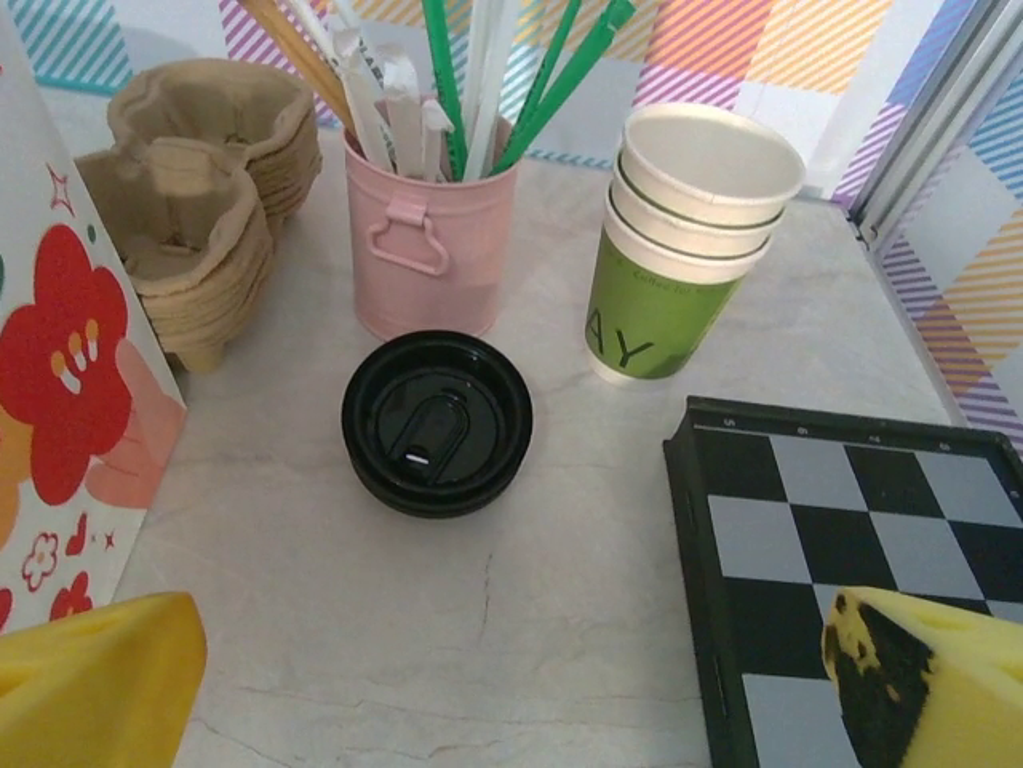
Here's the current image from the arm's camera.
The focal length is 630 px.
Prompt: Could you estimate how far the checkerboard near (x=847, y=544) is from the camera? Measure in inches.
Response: 11.1 in

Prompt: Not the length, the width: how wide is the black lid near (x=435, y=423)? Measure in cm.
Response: 9.0 cm

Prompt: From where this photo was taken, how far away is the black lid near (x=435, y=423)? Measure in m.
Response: 0.314 m

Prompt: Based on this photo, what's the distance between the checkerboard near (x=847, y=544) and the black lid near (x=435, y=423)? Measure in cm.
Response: 20.0 cm

